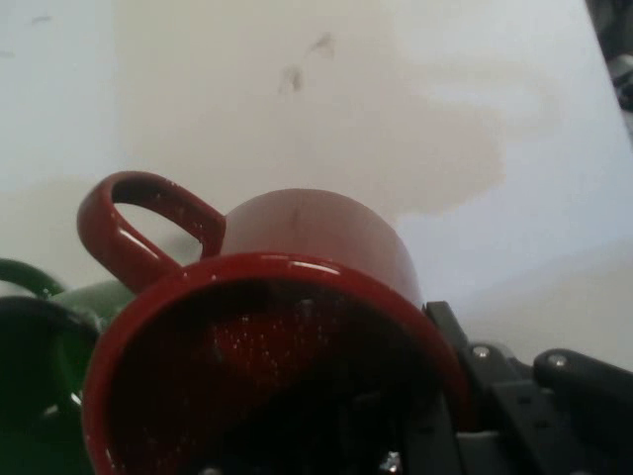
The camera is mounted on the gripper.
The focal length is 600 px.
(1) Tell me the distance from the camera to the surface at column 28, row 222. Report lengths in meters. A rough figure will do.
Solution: ~0.30 meters
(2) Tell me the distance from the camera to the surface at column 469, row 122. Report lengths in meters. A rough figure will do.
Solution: ~0.26 meters
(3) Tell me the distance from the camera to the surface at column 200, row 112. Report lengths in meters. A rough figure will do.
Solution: ~0.28 meters
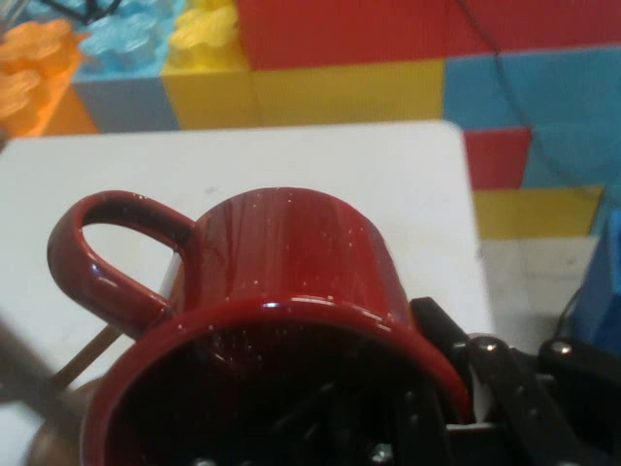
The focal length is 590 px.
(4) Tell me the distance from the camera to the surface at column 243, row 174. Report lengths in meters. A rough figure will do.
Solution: ~0.64 meters
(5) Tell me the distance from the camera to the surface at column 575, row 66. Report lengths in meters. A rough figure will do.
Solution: ~0.92 meters
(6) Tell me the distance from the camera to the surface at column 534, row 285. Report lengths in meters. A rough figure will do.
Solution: ~1.19 meters
